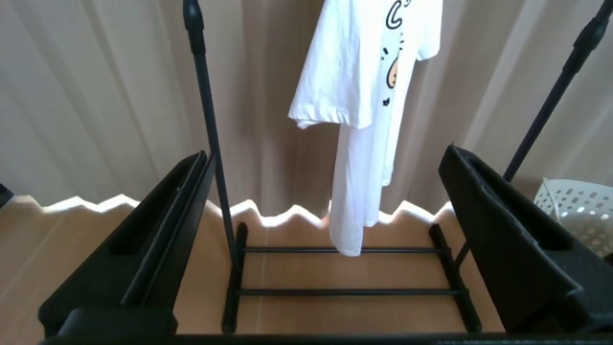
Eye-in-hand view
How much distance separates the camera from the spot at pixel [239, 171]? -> 120.2 cm
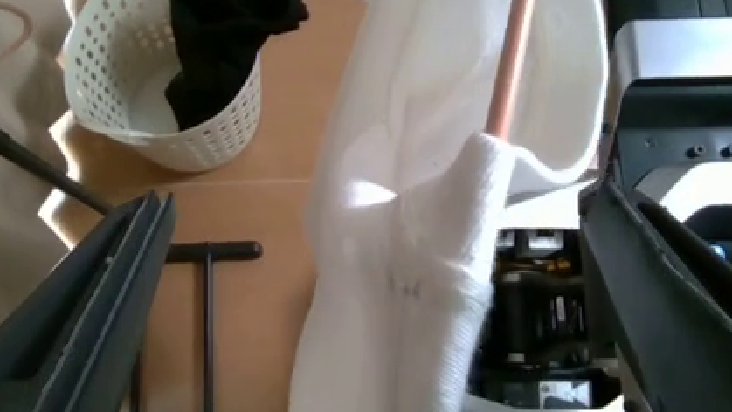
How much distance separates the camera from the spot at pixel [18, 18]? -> 121.9 cm
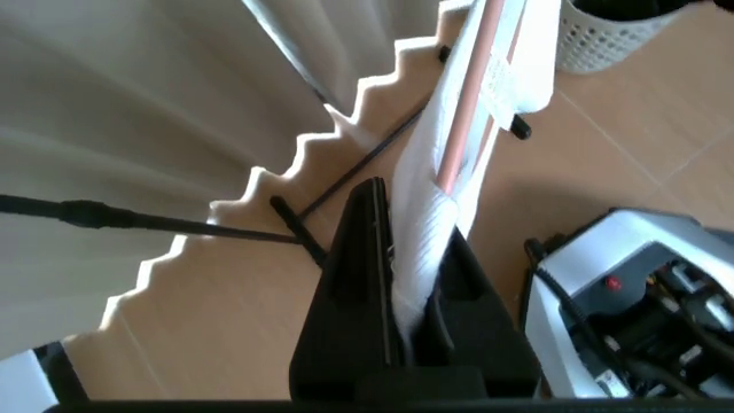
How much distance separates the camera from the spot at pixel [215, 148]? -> 106.5 cm
